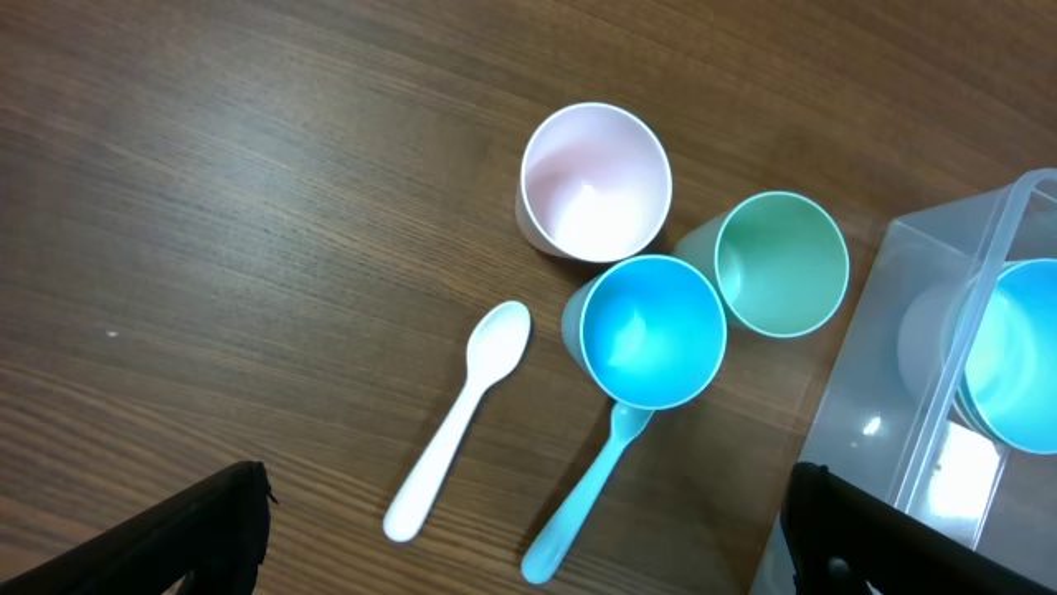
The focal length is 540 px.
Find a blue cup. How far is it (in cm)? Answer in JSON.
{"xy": [644, 319], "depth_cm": 33.4}
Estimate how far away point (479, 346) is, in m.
0.33
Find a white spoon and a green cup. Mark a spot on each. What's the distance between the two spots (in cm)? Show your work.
White spoon: pixel (504, 328), depth: about 32.8 cm
Green cup: pixel (768, 250), depth: about 33.3 cm
Offset in the image plane: about 17.1 cm
Depth offset = 33.3 - 32.8 = 0.5 cm
Straight-line distance = sqrt(offset in the image plane^2 + depth offset^2) = sqrt(17.1^2 + 0.5^2) = 17.1 cm
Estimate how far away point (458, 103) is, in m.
0.33
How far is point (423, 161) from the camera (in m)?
0.33
